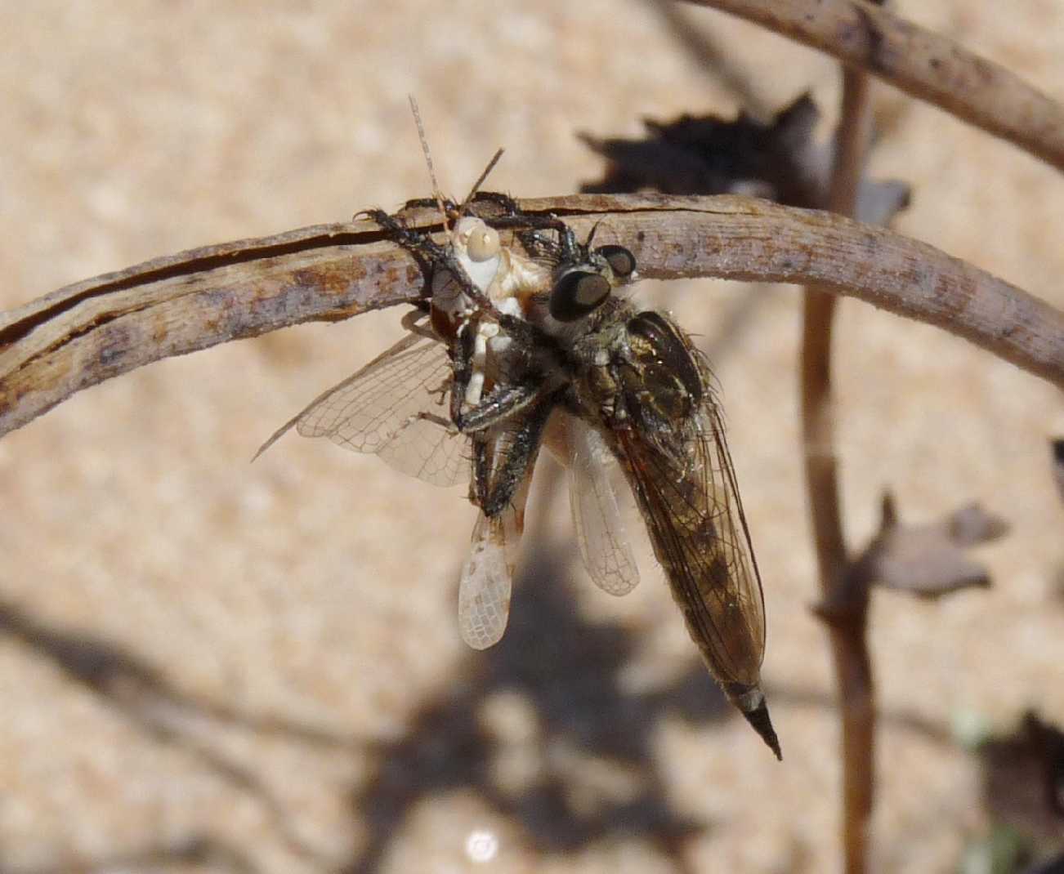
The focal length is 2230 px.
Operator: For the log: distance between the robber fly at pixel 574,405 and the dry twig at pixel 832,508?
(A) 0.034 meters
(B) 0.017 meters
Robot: (B)
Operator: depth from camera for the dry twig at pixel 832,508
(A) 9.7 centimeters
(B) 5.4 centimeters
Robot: (A)
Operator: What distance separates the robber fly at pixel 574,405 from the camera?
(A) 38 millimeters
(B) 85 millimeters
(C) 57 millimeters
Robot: (B)
